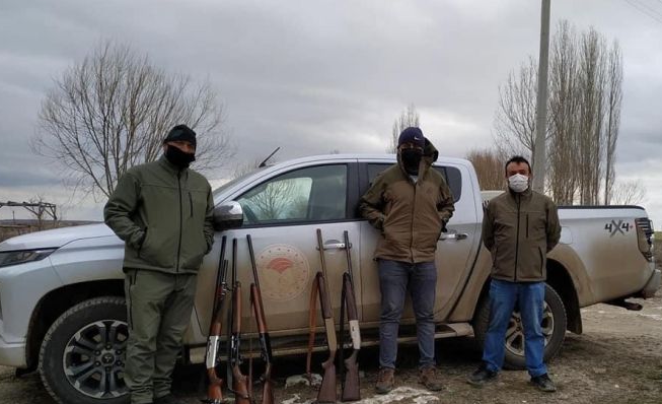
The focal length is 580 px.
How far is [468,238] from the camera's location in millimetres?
4832

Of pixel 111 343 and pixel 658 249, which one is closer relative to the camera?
pixel 111 343

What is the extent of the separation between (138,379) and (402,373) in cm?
221

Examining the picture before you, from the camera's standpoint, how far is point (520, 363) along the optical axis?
4.90 metres

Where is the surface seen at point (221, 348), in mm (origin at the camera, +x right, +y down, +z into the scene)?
(-786, 1052, 4140)

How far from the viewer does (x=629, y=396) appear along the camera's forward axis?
13.9ft

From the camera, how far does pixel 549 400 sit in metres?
4.17

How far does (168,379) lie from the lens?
13.3 ft

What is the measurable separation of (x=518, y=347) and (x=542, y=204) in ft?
4.35

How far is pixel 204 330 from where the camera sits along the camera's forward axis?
421 centimetres

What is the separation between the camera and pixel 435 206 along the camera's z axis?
4481 millimetres

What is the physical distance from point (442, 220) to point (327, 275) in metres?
1.00

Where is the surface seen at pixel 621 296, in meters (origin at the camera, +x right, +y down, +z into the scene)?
(2.69, 0.88, 5.30)

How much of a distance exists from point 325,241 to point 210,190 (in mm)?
945

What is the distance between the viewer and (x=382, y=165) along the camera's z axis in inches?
190

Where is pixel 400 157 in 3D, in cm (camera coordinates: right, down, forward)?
(54, -34, 446)

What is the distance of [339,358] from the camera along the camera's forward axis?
433 centimetres

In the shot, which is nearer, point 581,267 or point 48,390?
point 48,390

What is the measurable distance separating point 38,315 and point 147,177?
1.27 m

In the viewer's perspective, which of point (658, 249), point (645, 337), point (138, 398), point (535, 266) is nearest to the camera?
point (138, 398)

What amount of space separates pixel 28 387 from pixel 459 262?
146 inches

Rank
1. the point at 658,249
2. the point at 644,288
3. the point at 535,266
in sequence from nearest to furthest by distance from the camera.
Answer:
the point at 535,266 < the point at 644,288 < the point at 658,249

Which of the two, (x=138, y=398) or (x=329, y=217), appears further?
(x=329, y=217)
